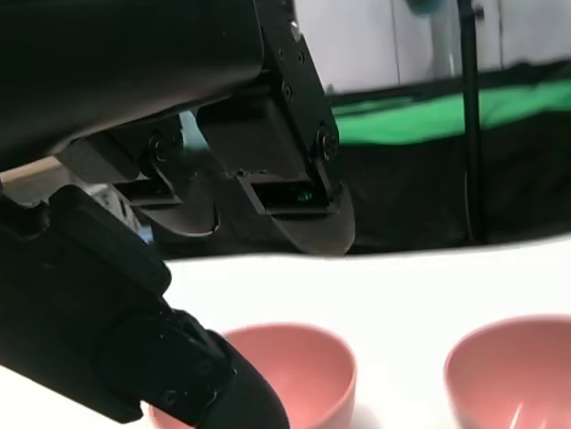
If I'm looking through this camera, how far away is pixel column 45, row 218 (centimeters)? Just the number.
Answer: 8.2
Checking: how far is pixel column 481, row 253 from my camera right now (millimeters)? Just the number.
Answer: 532
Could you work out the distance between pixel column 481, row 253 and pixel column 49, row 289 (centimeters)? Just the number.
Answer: 51.6
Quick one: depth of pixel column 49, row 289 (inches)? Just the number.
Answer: 3.3
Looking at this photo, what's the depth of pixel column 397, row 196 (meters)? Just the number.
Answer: 0.878
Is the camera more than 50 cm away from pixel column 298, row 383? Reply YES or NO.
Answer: NO.
